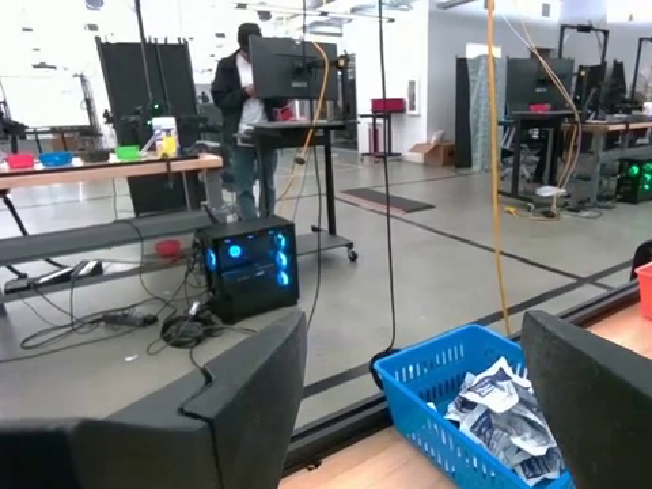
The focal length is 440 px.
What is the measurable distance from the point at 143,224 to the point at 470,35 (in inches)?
162.84

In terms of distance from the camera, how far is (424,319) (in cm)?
179.5

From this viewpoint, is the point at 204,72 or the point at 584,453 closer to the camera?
the point at 584,453

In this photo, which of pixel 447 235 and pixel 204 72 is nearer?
pixel 447 235

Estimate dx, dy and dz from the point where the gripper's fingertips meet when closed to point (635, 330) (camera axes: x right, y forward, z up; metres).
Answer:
(0.307, 0.325, -0.072)

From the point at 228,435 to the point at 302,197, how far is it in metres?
3.546

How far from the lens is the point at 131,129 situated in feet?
8.139

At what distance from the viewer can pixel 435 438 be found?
0.278 metres

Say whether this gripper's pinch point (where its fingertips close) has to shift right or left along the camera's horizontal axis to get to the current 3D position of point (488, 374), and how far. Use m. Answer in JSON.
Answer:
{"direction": "right", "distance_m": 0.100}

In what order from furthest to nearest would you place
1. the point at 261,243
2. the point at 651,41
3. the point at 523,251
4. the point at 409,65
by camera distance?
the point at 409,65
the point at 651,41
the point at 523,251
the point at 261,243

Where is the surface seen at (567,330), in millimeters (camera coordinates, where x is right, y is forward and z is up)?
(50, 86, -18)

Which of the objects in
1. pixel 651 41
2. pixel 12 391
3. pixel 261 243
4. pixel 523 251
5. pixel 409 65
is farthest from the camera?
pixel 409 65

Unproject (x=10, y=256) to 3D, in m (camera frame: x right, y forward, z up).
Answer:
(-1.019, 1.530, -0.038)

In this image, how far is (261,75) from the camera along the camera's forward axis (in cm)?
216.4

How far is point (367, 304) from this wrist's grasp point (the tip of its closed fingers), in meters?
1.917

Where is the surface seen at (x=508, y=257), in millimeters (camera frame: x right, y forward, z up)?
(1041, 2407, -74)

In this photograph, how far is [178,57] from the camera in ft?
9.801

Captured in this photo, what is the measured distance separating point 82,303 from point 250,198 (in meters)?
0.976

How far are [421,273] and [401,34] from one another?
3.420 m

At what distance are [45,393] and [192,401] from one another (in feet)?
5.970

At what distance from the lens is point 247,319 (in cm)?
200.1

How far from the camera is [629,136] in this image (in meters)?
3.261

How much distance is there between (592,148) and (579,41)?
1.144 m

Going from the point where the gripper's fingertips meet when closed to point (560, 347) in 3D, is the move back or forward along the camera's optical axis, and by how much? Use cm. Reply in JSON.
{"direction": "back", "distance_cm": 2.5}

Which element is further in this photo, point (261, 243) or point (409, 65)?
point (409, 65)

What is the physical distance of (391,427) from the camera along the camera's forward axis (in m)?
0.329

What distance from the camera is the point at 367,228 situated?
3.011 meters
